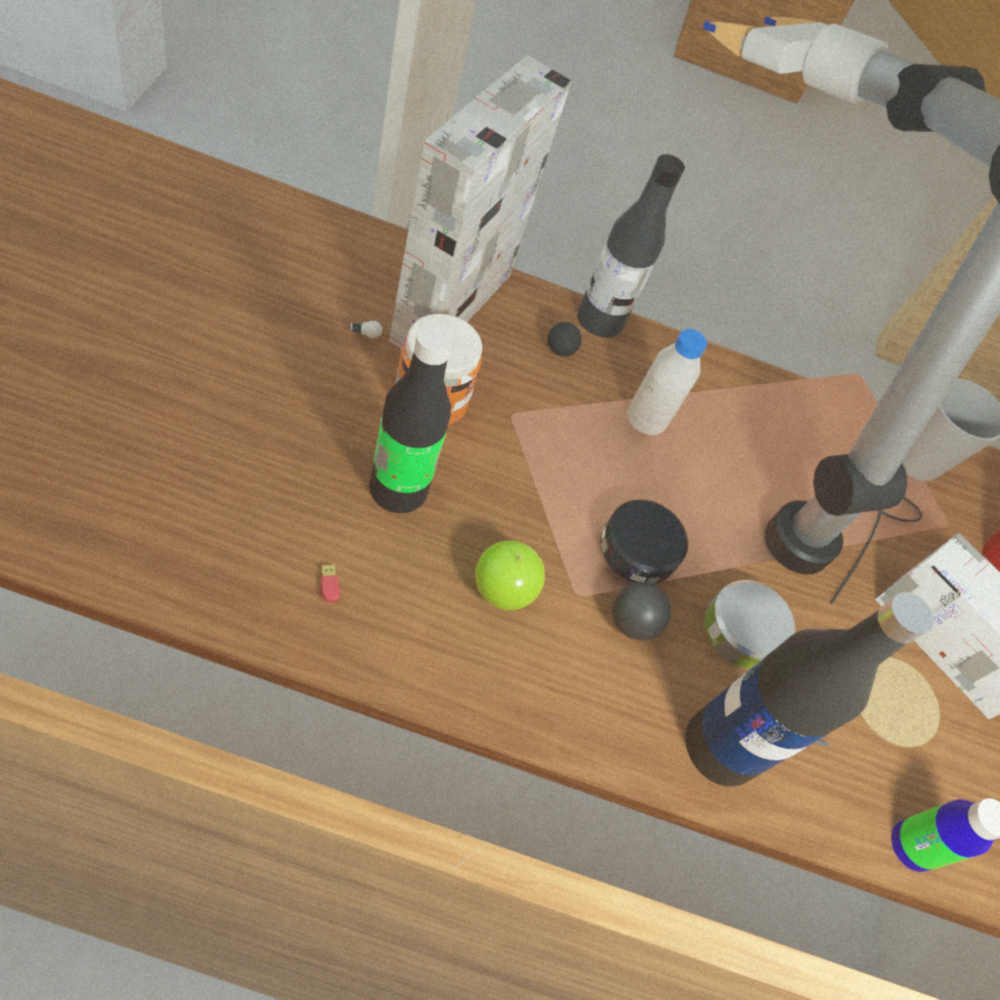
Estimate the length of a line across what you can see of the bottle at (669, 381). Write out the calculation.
Physical size: about 4.7 cm
Edges: (649, 369), (687, 392)
Size in the image = sqrt((687 - 649)^2 + (392 - 369)^2) = 44 px
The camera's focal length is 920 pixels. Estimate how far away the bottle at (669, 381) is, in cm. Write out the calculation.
Depth = focal length * physical size / size in the image = 920 * 4.7 / 44 = 98.3 cm
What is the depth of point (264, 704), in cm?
173.0
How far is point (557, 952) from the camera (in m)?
0.540
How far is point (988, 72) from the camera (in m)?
3.434
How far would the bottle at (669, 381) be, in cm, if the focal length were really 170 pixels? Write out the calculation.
Depth = focal length * physical size / size in the image = 170 * 4.7 / 44 = 18.2 cm
